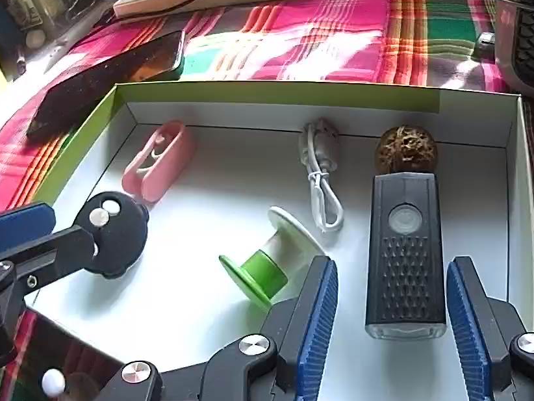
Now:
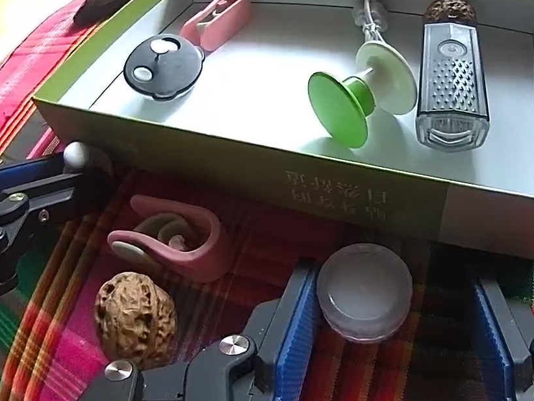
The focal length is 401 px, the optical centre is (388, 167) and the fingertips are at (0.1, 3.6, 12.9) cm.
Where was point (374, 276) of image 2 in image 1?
out of view
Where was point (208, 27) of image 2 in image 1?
[149, 175]
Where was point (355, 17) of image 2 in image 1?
[301, 156]
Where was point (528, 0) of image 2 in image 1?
[497, 115]
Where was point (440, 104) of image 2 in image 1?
[390, 312]
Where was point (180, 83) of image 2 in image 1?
[126, 256]
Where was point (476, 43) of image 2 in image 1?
[434, 199]
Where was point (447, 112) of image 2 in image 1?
[398, 322]
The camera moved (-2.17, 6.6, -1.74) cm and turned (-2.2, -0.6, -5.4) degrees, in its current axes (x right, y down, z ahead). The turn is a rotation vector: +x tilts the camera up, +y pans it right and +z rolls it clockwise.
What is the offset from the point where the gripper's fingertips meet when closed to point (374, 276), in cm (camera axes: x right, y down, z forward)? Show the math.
In image 1: out of view, so can't triangulate
Depth ≈ 11.1 cm
Right of the camera = (x - centre x) × depth / focal length = (374 - 388) × 11.1 / 401 = -0.4 cm
Down from the camera = (y - centre y) × depth / focal length = (276 - 167) × 11.1 / 401 = 3.0 cm
Offset = (right, down, depth) - fingertips = (-0.4, 3.0, 11.1) - (0.1, 3.6, 12.9) = (-0.5, -0.6, -1.8) cm
Between the fingers? yes
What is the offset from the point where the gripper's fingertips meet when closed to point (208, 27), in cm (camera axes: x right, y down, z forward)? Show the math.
In image 1: (149, 175)
Lens distortion: too large to triangulate
Depth ≈ 20.0 cm
Right of the camera ≈ -10.1 cm
Down from the camera ≈ -7.9 cm
Offset = (right, down, depth) - fingertips = (-10.1, -7.9, 20.0) - (0.1, 3.6, 12.9) = (-10.2, -11.5, 7.1) cm
Between the fingers? no
